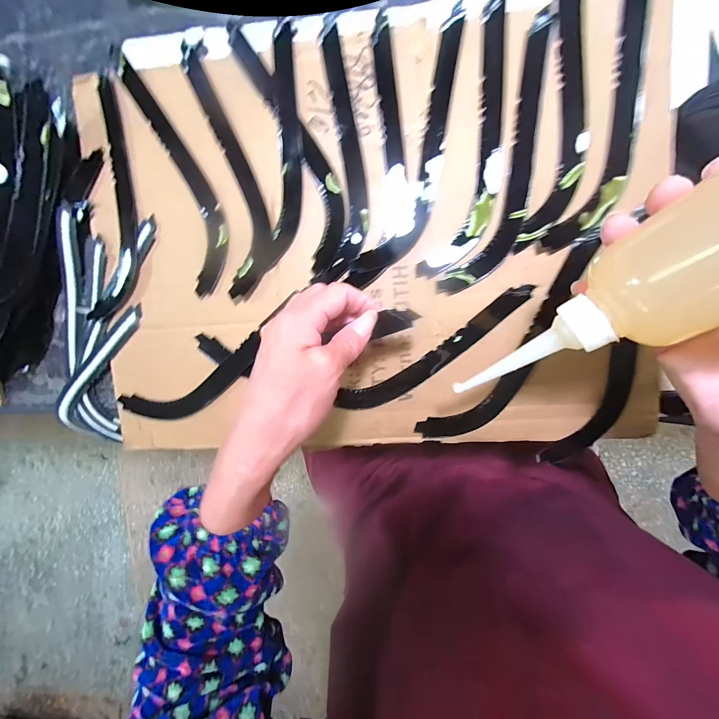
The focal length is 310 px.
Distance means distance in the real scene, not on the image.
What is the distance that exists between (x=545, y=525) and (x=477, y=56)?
1.268 feet

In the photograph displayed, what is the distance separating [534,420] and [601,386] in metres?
0.059

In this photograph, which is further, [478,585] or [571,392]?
[571,392]

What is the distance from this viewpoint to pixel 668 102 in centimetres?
22.9

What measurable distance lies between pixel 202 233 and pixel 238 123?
97 millimetres

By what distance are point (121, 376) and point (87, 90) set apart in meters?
0.253

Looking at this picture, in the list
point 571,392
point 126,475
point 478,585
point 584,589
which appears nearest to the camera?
point 584,589

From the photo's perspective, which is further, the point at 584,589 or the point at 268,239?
the point at 268,239

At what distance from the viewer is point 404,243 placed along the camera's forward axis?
0.859ft

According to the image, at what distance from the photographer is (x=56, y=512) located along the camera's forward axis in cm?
128.5

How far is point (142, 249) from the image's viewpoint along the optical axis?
281mm

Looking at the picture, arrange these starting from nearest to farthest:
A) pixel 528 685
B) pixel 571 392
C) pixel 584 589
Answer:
pixel 528 685
pixel 584 589
pixel 571 392

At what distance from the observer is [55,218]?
280 millimetres

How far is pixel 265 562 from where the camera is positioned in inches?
7.67

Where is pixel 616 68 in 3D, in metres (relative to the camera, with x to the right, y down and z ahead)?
(0.192, -0.217, 0.232)

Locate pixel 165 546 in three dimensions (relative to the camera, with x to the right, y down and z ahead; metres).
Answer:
(-0.112, 0.108, 0.179)

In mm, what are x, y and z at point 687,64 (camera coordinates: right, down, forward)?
(243, -218, 230)

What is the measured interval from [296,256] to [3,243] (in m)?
0.258

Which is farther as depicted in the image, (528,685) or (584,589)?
(584,589)

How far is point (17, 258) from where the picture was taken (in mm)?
280

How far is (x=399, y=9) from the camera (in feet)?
0.801

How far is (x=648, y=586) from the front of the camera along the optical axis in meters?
0.197

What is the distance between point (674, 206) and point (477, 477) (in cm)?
29.7
